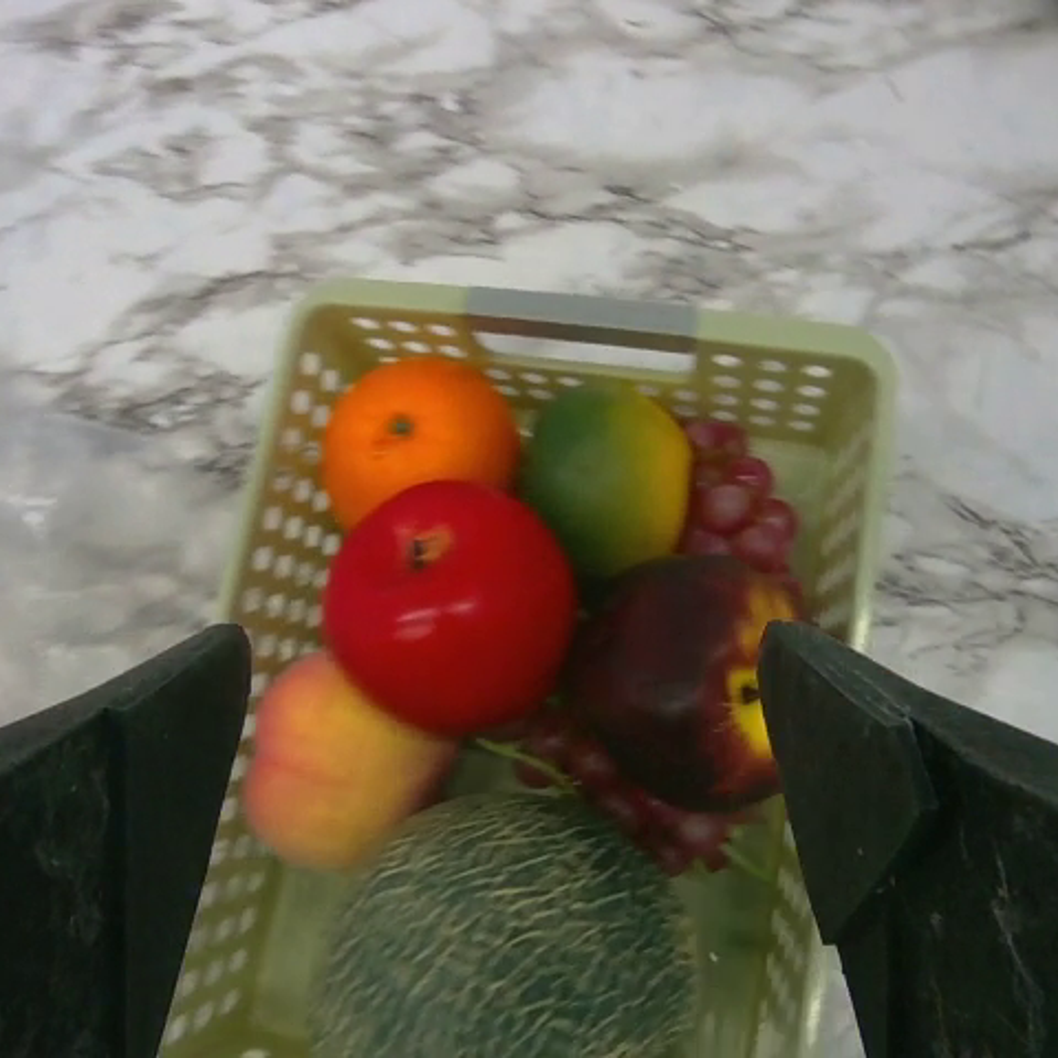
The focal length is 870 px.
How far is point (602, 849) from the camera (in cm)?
25.1
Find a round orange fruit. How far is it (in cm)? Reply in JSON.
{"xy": [417, 419], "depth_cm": 30.1}
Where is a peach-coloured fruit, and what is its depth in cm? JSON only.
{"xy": [340, 770], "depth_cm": 28.2}
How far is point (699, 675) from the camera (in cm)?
22.2
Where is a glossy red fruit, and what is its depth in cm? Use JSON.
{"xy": [452, 594], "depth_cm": 24.6}
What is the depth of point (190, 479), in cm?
39.6
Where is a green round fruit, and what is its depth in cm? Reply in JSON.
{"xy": [510, 931], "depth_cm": 22.4}
